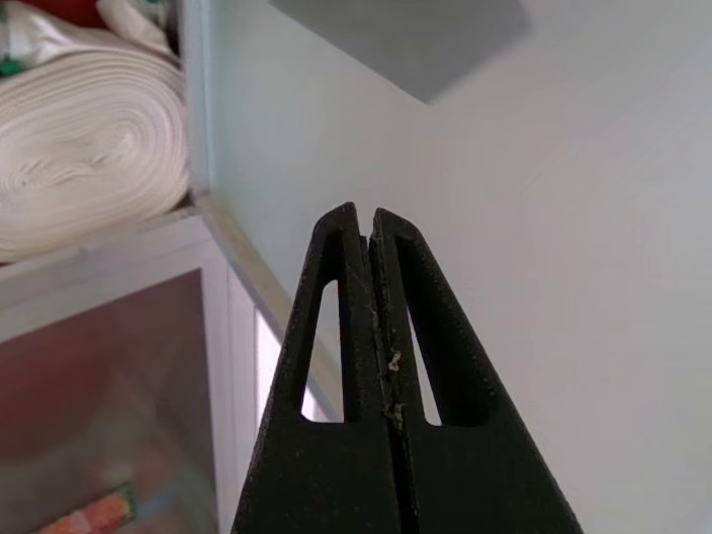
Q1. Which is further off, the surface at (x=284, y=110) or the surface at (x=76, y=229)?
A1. surface at (x=76, y=229)

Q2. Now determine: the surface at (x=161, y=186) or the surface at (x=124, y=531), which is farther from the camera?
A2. surface at (x=124, y=531)

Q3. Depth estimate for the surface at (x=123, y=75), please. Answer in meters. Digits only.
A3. 0.646

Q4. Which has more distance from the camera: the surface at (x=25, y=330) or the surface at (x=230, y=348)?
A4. surface at (x=230, y=348)

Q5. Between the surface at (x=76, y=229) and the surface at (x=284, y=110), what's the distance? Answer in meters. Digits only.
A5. 0.305

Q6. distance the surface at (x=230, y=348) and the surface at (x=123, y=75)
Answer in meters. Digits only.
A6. 0.400

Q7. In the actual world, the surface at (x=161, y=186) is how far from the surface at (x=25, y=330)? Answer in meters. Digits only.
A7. 0.210

